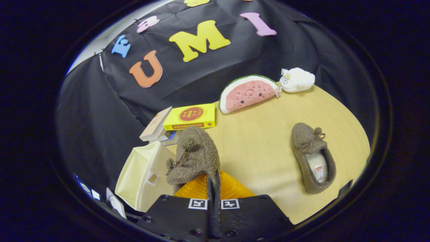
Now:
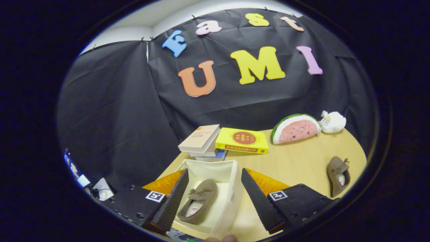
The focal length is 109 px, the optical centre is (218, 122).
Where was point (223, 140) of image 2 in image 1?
[170, 121]
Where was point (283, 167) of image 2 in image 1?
[232, 140]
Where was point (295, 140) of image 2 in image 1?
[247, 105]
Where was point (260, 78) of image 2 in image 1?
[203, 50]
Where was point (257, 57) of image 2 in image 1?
[196, 33]
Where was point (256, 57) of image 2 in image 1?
[195, 34]
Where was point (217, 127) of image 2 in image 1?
[169, 109]
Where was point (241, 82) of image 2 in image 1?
[185, 60]
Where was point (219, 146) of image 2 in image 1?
[168, 128]
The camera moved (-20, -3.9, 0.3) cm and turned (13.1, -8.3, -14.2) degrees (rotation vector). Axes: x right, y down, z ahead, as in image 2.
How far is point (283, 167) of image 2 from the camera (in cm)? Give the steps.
Match in image 1: (232, 140)
Lens distortion: too large to triangulate
Depth: about 36.2 cm
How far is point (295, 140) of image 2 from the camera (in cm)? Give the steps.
Match in image 1: (247, 105)
Lens distortion: too large to triangulate
Depth: about 46.9 cm
